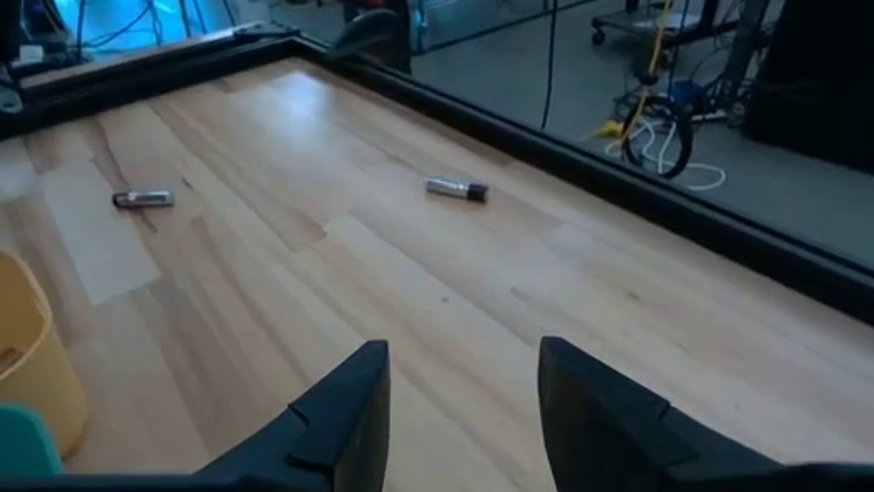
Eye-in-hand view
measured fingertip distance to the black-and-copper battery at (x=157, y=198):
33.4 cm
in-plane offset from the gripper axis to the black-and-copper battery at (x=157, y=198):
left by 18.4 cm / down by 3.1 cm
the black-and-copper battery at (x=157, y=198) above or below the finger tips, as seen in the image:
above
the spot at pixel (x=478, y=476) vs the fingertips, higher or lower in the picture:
lower
